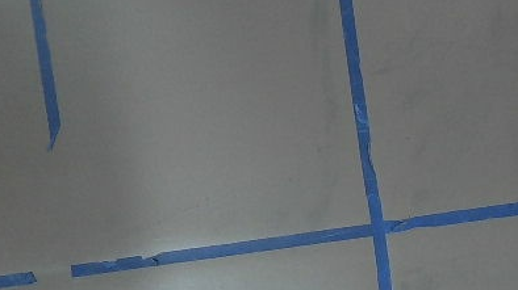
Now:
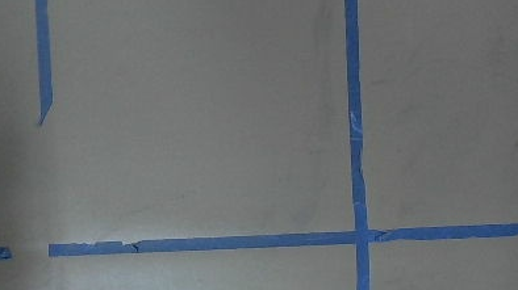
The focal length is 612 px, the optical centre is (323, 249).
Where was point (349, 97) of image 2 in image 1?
[351, 90]
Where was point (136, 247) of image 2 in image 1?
[156, 260]
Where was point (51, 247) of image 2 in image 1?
[74, 268]
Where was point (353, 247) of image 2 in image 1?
[370, 240]
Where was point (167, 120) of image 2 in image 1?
[174, 131]
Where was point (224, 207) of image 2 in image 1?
[238, 213]
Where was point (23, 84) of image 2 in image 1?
[30, 110]
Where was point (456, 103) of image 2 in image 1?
[461, 84]
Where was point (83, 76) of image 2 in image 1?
[88, 97]
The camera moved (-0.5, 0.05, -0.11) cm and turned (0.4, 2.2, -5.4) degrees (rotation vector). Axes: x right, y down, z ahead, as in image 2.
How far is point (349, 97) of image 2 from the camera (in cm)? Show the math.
In image 1: (351, 90)
Lens distortion: small
Without the rotation = (351, 90) rotated by (-0.4, -2.2, 5.4) degrees = (342, 97)
Parallax in x = 342 - 349 = -7 px, too small to triangulate
Depth by eye ≈ 47.3 cm
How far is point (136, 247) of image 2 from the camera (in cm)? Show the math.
In image 1: (156, 260)
Lens distortion: small
Without the rotation = (156, 260) rotated by (-0.4, -2.2, 5.4) degrees = (130, 247)
Parallax in x = 130 - 136 = -6 px, too small to triangulate
Depth by eye ≈ 48.4 cm
